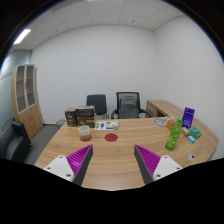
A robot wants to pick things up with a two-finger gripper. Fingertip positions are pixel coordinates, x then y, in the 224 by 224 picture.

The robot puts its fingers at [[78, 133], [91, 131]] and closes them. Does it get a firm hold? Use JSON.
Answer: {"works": true}

